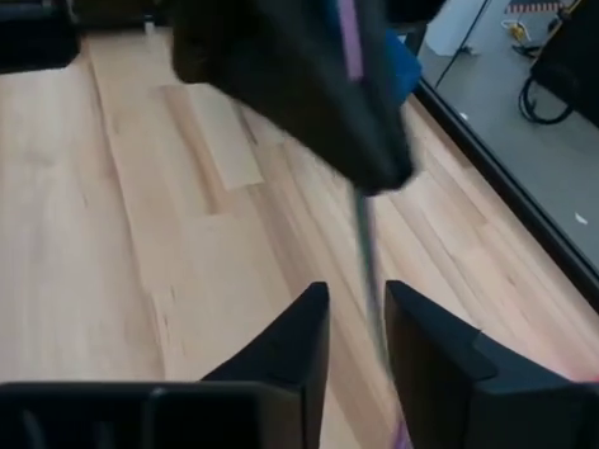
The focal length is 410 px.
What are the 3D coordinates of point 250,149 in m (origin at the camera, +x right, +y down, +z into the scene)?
(-0.053, -0.082, 0.453)

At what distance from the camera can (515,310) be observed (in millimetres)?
371

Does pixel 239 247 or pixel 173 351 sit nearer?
pixel 173 351

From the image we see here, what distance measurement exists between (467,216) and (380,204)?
0.324 ft

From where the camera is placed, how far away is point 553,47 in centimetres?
206.6

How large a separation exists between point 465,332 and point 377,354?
0.270m

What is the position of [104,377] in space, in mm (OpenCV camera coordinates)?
(-136, 107, 293)

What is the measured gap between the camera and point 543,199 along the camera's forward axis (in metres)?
1.674

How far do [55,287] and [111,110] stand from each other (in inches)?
8.53

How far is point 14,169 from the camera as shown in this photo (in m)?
0.393

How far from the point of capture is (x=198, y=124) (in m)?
0.464

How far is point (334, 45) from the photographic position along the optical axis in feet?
0.357

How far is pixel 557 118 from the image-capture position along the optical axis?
199.2 centimetres

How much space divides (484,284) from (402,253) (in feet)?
0.273

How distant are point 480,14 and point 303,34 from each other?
256.1cm

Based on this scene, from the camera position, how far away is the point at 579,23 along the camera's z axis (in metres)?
1.940

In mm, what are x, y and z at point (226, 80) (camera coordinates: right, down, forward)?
(-24, -47, 136)

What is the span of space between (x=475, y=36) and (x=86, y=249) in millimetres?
2597

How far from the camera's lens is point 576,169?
1.836 metres

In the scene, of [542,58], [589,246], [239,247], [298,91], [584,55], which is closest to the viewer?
[298,91]

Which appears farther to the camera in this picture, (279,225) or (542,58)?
(542,58)

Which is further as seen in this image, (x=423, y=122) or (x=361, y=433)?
(x=423, y=122)

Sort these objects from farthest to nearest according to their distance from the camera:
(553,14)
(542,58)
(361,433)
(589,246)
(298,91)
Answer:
(553,14) > (542,58) > (589,246) > (361,433) > (298,91)
